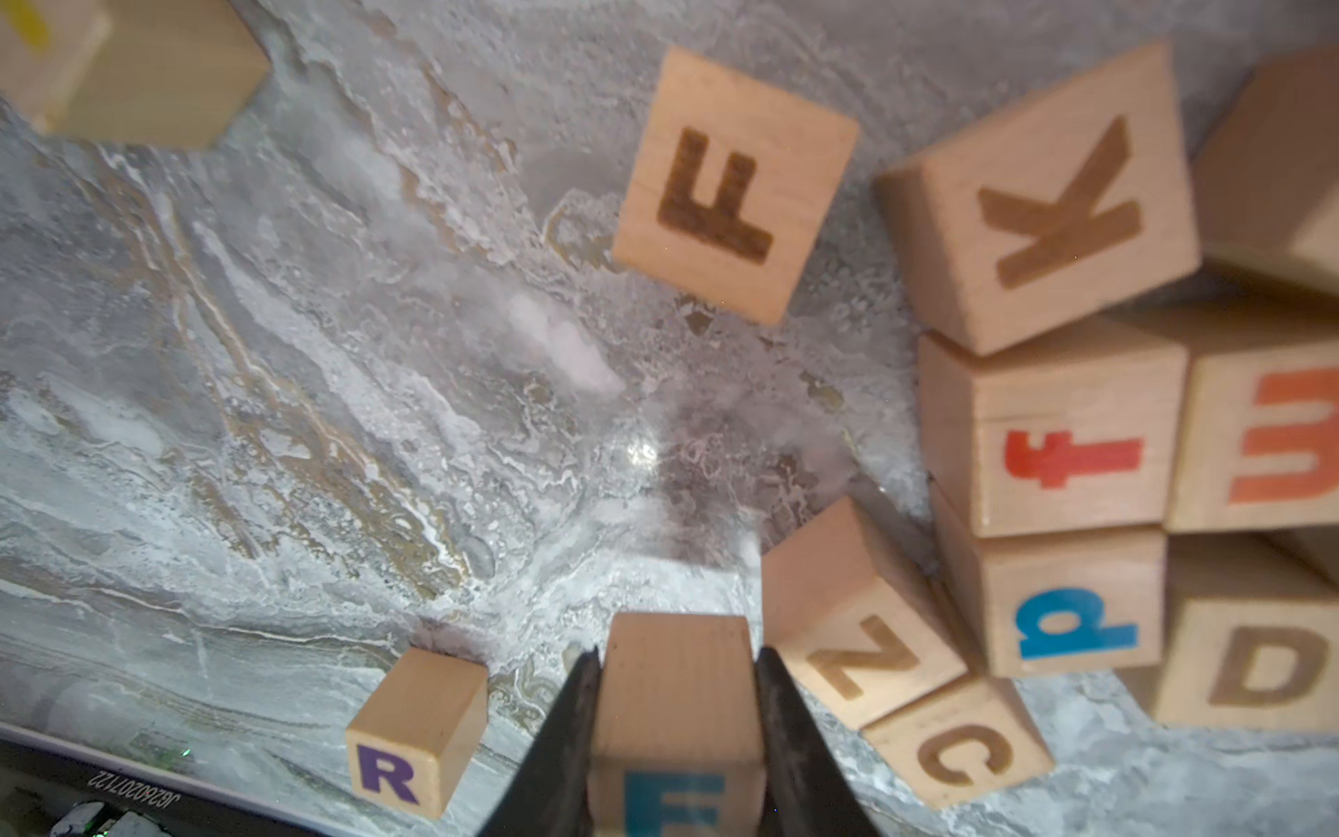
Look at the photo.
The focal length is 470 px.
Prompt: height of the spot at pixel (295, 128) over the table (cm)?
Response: It's 0.0 cm up.

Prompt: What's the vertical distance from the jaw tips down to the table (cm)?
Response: I'd estimate 3.9 cm.

